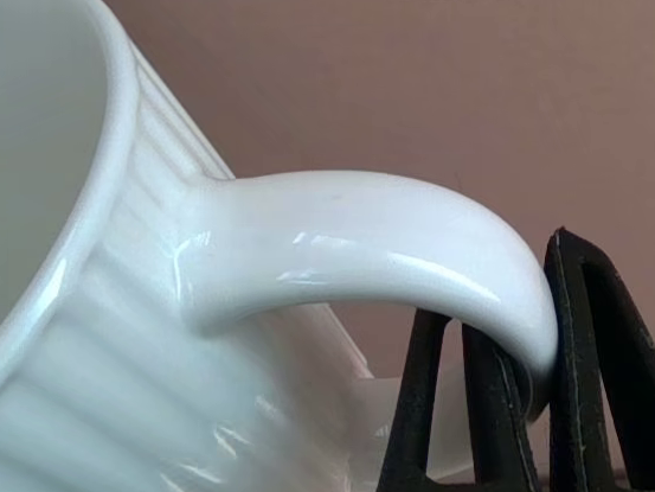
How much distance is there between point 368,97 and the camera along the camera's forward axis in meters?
0.326

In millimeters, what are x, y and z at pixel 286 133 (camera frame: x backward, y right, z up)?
(-358, -17, 51)

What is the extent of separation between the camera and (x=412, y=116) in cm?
32.5

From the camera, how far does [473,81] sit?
0.304 meters

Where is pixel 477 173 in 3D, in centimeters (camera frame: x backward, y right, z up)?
(-33.6, 6.7, 3.2)

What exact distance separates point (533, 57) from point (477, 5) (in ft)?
0.098

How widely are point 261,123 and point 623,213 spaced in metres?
0.170

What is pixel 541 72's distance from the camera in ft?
0.963

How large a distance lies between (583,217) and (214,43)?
17.8 cm

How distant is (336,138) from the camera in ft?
1.144

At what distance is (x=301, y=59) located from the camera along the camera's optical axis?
32.6 centimetres

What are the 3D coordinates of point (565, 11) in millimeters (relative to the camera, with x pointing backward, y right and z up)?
(-273, 87, 86)

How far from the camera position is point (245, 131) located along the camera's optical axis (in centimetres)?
36.7

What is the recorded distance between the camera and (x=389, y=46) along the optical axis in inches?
11.99

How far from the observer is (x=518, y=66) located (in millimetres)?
295
